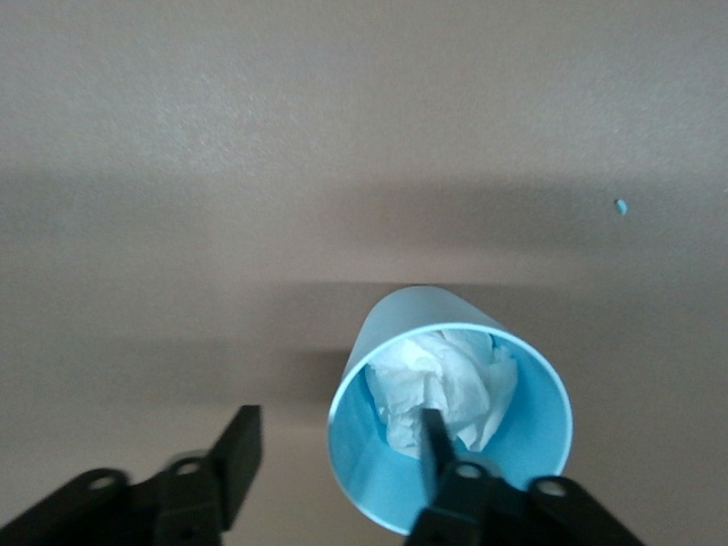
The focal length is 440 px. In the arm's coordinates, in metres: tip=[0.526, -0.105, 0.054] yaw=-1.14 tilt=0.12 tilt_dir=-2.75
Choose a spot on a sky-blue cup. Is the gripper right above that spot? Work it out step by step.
Sky-blue cup: at (380, 478)
Going straight down, the gripper lands at: (339, 444)
Offset right in the image ≈ 0.014 m
Offset up in the image ≈ -0.008 m
Image right, in the arm's axes = (cos(yaw), sin(yaw)) = (cos(-1.14), sin(-1.14)) = (0.418, -0.909)
Image up, in the arm's axes = (-sin(yaw), cos(yaw)) = (0.909, 0.418)
Move = offset right · image right + offset up · image up = 0.014 · (0.418, -0.909) + (-0.008) · (0.909, 0.418) = (-0.001, -0.016) m
Target = tip + move = (0.526, -0.105) + (-0.001, -0.016) = (0.525, -0.121) m
Distance to move = √((-0.001)² + (-0.016)²) = 0.016 m
Lined up (within 0.02 m)? 0.016 < 0.02, so yes
